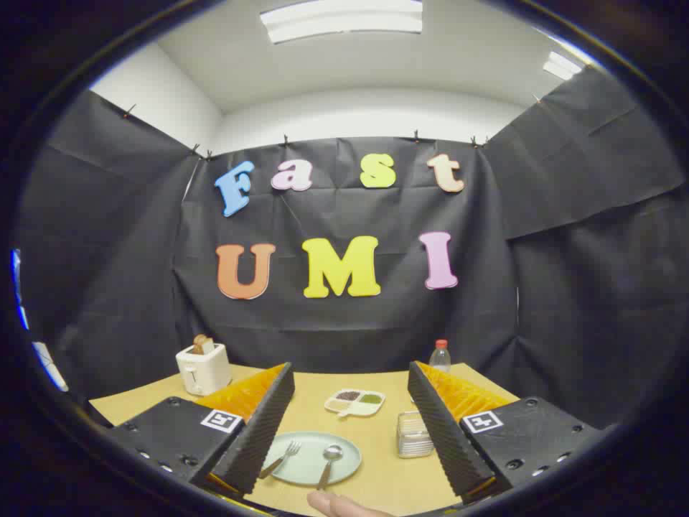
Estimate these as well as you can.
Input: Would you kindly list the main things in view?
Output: Gripper jaws, toaster, plate, fork, spoon, divided dish, bottle, letters, curtains
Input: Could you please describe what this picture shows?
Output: A fisheye view shows a two-jawed gripper over a wooden table with tableware and a toaster, in front of black curtains with colourful letters spelling "Fast UMI".
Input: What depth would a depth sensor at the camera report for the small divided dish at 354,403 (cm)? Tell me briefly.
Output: About 52.0 centimeters.
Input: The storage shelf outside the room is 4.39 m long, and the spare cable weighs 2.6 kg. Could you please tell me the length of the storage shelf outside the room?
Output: The storage shelf outside the room is 4.39 m long.
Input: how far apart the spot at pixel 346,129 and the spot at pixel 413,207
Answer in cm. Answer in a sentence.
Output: I'd say 80.4 centimeters.
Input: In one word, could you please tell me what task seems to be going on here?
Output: Tableware-arranging
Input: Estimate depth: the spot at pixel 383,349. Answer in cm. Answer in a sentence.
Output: Its depth is about 96.0 centimeters.
